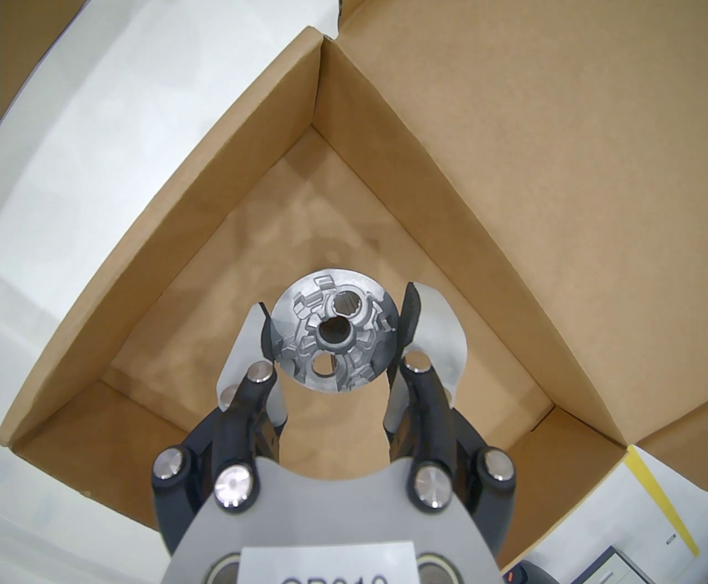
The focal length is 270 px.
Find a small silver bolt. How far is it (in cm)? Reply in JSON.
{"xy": [168, 463], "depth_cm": 6.5}
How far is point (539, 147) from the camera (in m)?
0.098
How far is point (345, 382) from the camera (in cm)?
11.7
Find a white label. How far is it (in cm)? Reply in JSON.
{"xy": [372, 562], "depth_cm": 4.5}
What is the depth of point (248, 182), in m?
0.138
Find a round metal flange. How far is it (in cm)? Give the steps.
Position in the image: (338, 313)
Endpoints: (334, 269), (334, 392)
Apparent size = 392 - 269 = 123 px
Physical size: about 5.4 cm
Depth = focal length * physical size / apparent size = 270 * 5.4 / 123 = 11.9 cm
